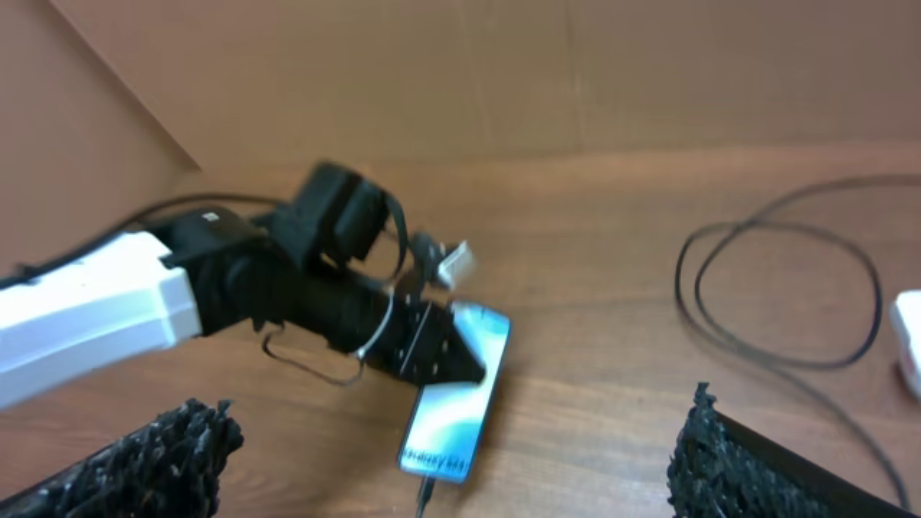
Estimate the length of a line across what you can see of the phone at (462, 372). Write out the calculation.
True size ≈ 16.6 cm
Opposite edges: (430, 476), (484, 306)
Size in the image = √((484 − 430)² + (476 − 306)²) = 178 px
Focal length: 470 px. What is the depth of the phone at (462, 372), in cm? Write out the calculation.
Distance = focal length × true size / size in the image = 470 × 16.6 / 178 = 43.8 cm
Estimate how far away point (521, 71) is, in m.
0.649
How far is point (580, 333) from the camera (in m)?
0.548
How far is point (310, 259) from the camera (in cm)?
32.2
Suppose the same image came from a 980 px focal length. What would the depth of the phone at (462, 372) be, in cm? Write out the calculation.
Distance = focal length × true size / size in the image = 980 × 16.6 / 178 = 91.4 cm
